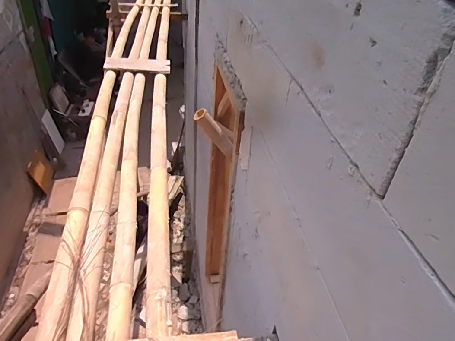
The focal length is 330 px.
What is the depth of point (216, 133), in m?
1.046
